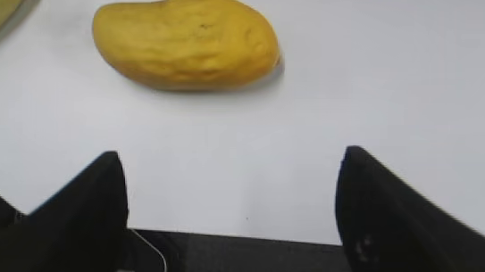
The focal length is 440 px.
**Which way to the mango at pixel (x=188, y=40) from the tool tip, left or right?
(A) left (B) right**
(A) left

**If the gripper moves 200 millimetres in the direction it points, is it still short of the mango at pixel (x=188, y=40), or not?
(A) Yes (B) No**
(B) No

